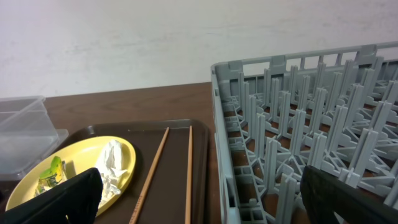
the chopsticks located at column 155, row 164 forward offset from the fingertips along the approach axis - 7.7 inches
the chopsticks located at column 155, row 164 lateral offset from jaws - left by 2.7 inches
